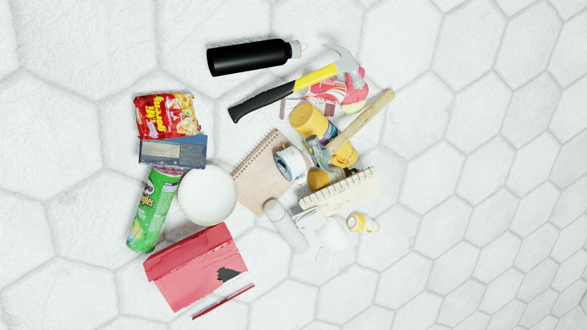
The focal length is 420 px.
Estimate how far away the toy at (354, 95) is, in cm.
110.2
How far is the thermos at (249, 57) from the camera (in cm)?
94.8
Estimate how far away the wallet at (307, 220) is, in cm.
119.2
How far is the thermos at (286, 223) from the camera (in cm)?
119.8
